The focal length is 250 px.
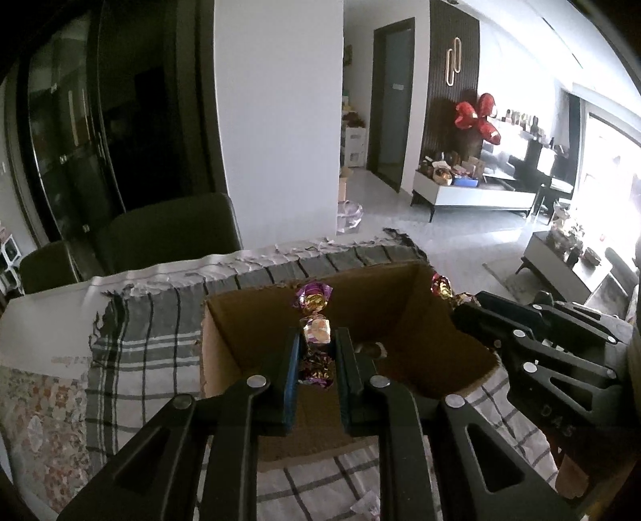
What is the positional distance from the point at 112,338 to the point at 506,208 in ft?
11.088

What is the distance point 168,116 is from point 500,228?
3.123 meters

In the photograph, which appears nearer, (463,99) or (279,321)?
(279,321)

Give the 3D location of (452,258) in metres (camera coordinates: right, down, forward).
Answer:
(1.056, -0.111, 1.719)

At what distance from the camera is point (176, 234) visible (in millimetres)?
513

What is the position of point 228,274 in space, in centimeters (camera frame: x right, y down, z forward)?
(-17.5, 0.3, 46.4)

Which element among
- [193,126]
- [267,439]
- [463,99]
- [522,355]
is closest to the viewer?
[522,355]

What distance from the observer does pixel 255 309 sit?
230mm

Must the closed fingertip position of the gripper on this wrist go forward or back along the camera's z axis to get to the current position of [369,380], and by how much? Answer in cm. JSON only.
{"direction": "back", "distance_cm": 5.4}

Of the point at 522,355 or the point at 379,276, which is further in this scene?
the point at 379,276

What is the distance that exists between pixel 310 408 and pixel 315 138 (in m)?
1.171

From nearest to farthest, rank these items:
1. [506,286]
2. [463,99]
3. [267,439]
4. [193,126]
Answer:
1. [267,439]
2. [193,126]
3. [506,286]
4. [463,99]

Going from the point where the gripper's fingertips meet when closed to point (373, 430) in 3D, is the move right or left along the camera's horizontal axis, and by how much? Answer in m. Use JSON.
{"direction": "right", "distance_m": 0.018}

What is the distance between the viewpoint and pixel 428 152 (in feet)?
6.649

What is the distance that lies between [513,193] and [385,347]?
9.813ft

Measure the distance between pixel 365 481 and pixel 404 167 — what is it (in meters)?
2.690

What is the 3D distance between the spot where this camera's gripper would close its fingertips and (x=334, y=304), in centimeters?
12.6

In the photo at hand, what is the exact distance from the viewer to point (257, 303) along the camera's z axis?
22.6cm

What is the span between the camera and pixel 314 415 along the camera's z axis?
0.852ft

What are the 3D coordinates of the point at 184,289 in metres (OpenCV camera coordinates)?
(-0.257, 0.034, 0.427)

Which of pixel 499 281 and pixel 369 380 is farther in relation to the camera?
pixel 499 281

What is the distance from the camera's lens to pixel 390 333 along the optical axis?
0.327 metres

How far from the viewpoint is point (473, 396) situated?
0.867ft

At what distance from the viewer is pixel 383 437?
56 millimetres

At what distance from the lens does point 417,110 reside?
185.7 cm

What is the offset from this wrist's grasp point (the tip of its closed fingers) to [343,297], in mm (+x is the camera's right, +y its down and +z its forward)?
(27, -9, 122)

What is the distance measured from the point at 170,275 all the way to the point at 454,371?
0.523 meters
